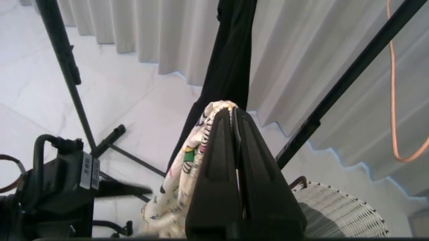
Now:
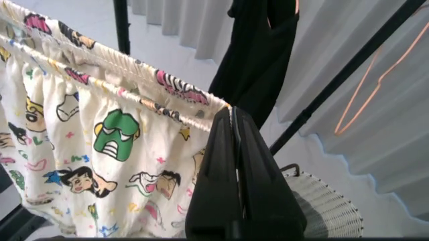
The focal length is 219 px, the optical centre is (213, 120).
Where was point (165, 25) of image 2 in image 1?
[119, 43]
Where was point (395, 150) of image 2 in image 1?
[384, 132]
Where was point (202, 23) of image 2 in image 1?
[160, 34]
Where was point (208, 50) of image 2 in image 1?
[171, 63]
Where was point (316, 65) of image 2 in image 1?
[290, 60]
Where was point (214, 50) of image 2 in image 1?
[179, 61]
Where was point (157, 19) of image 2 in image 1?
[109, 38]
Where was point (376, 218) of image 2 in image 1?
[378, 204]
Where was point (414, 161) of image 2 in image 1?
[403, 139]
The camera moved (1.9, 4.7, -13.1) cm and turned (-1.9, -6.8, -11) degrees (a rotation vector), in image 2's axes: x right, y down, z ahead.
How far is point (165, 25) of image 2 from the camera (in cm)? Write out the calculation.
In image 1: (119, 43)
Lens distortion: small
With the camera's turn undone = (119, 43) rotated by (1.9, 6.8, 11) degrees = (164, 24)
Disparity in x = 164 − 165 = -1 px, too small to triangulate
Depth ≈ 169.6 cm
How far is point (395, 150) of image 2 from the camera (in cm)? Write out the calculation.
In image 1: (384, 132)
Lens distortion: small
With the camera's turn undone = (384, 132) rotated by (1.9, 6.8, 11) degrees = (424, 164)
Disparity in x = 424 − 395 = 29 px
Pixels from centre = 424 − 213 = 211 px
Depth = (focal length × move right − pixels from centre × move ahead) / disparity = (219 × 1.9 − 211 × (-13.1)) / 29 = (416.1 − (-2764.1)) / 29 = 3180.2 / 29 = 109.7 cm
